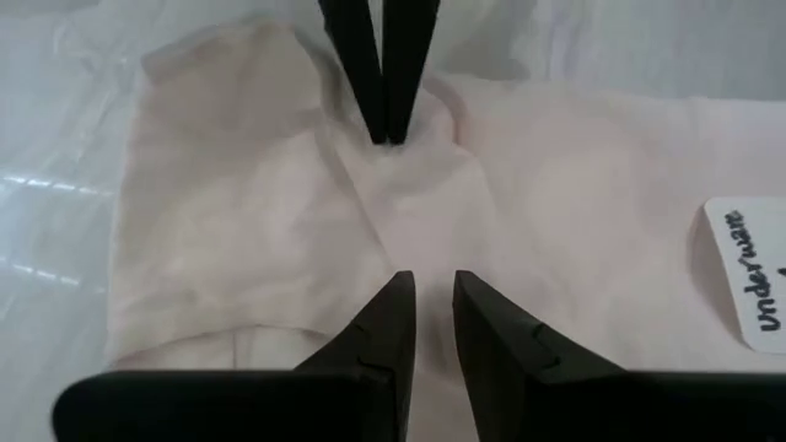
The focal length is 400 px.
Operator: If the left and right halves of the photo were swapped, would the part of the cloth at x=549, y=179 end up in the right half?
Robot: No.
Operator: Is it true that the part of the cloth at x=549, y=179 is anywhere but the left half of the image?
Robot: Yes.
